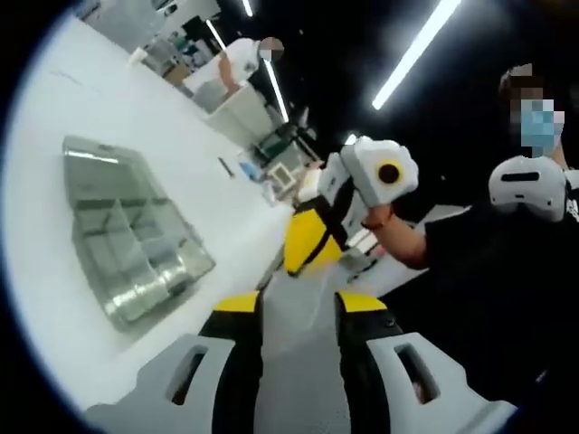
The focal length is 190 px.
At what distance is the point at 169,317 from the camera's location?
0.154 metres

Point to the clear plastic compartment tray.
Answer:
[131, 237]

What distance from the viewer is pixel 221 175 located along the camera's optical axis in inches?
25.66

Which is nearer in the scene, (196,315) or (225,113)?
(196,315)

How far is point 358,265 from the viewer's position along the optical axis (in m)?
2.858

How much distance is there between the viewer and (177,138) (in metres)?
0.495

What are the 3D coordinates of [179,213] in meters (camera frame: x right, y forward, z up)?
(-0.166, 0.235, -0.005)

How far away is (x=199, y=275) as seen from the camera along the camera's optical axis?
19.2cm

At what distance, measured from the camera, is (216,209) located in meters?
0.453

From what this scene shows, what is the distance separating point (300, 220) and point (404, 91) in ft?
9.894

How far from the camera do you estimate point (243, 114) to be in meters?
1.218

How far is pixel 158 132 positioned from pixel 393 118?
3.409 m

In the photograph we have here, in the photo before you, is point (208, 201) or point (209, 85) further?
point (209, 85)

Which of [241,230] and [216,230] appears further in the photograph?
[241,230]

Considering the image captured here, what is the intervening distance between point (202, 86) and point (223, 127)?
1.467 feet

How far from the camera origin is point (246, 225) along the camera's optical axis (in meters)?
0.555

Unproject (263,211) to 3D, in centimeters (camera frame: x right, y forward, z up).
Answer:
(-14.9, 84.0, -0.4)

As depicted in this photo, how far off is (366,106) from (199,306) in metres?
3.813
